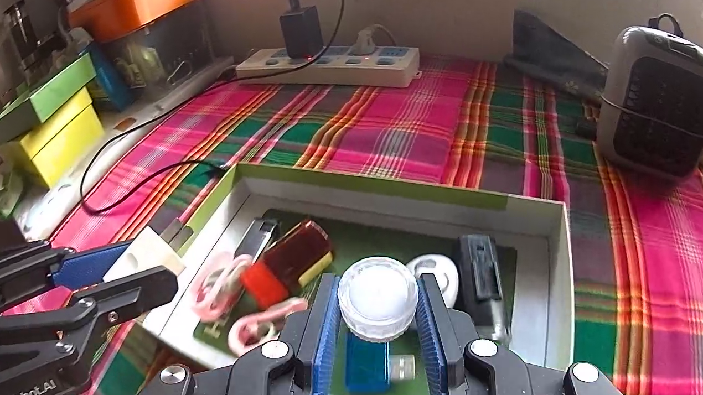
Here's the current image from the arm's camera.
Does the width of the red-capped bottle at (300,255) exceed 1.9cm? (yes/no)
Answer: Yes.
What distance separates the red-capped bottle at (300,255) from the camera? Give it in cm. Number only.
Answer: 19.1
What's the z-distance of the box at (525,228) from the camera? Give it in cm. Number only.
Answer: 20.9
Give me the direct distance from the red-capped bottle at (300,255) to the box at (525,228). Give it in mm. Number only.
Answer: 144
